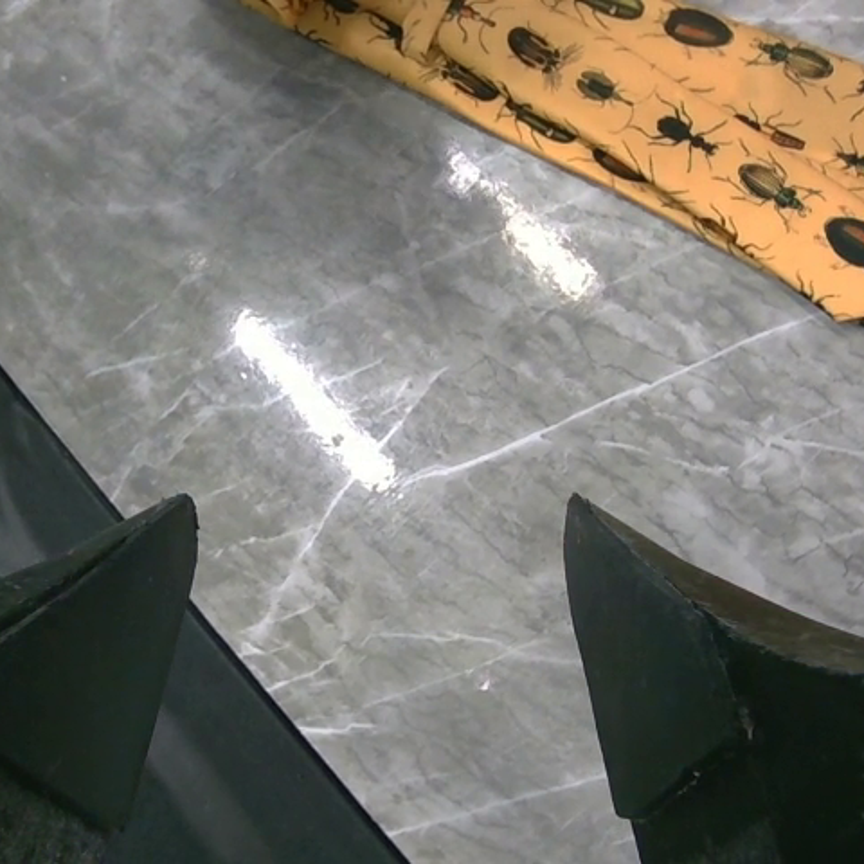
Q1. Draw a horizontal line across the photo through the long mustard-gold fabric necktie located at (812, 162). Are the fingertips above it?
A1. No.

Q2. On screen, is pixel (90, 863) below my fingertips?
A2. Yes.

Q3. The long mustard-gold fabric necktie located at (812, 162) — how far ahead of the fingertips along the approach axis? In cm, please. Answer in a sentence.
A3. The forward distance from the fingertips along the gripper's pointing direction to the long mustard-gold fabric necktie located at (812, 162) is 14.3 cm.

